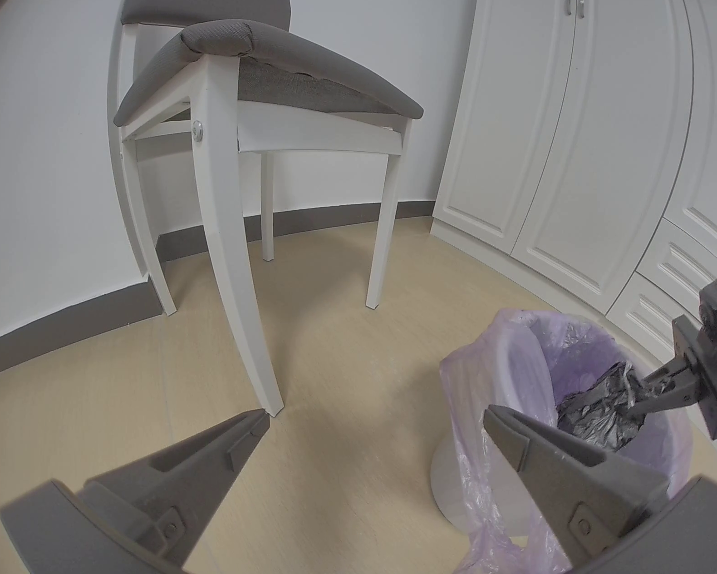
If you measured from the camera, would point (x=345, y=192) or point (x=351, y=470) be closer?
Point (x=351, y=470).

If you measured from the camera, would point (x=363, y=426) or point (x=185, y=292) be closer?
Point (x=363, y=426).

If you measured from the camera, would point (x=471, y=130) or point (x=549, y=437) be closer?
Point (x=549, y=437).

